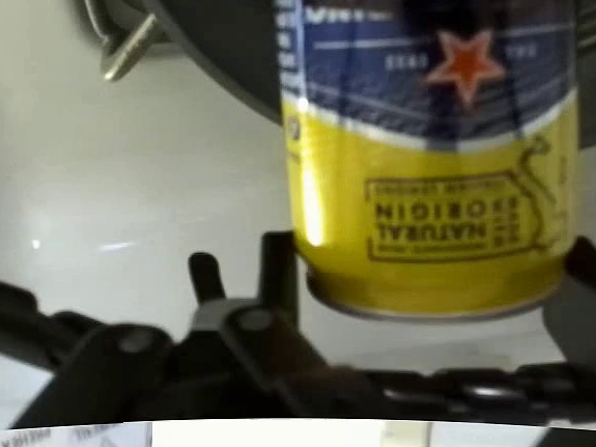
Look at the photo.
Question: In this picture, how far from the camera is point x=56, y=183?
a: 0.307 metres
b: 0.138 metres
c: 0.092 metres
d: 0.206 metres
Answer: a

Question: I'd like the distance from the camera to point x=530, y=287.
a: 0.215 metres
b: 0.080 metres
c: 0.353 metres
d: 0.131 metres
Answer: d

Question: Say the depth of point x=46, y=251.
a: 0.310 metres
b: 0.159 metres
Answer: a

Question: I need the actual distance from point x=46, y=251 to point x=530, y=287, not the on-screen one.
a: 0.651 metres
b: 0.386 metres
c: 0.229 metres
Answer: c

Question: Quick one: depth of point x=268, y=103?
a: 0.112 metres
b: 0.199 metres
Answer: b

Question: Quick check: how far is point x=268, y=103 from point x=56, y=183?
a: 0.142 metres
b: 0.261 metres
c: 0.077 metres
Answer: a

